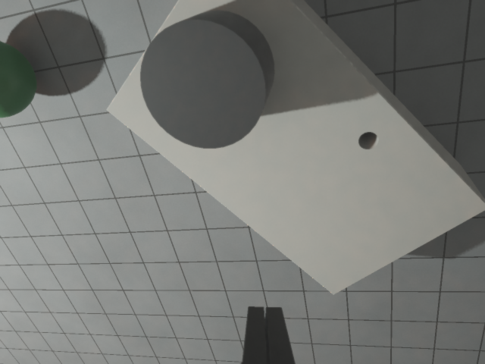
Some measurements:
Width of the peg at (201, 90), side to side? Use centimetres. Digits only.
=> 4.6
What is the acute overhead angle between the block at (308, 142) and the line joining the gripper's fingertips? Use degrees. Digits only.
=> 39
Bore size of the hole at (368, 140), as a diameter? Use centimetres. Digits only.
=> 0.8
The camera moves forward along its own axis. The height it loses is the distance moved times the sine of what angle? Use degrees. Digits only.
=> 57
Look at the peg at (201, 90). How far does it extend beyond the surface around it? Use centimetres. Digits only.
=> 2.9
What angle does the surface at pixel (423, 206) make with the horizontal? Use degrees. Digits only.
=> 0
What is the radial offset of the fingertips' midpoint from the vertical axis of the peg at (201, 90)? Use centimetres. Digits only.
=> 7.9
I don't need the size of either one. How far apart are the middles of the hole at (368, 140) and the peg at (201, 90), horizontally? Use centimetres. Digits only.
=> 7.1
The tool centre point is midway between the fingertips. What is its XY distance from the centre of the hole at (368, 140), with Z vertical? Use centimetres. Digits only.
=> 5.9
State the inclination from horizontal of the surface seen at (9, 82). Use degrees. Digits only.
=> 64
